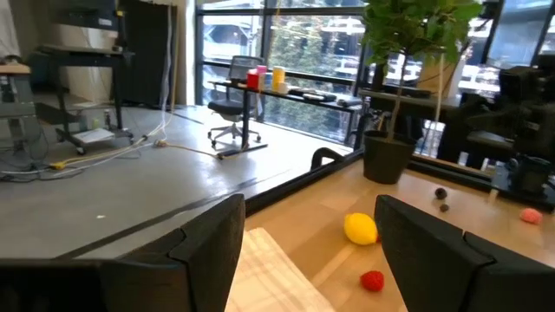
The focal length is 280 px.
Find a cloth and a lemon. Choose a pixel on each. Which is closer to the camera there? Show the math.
Cloth: at (272, 289), depth: about 29.5 cm
Lemon: at (359, 226), depth: about 40.5 cm
Compare the depths: 29.5 < 40.5
Answer: cloth
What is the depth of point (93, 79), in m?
3.698
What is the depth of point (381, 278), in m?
0.330
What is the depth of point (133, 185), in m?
2.202
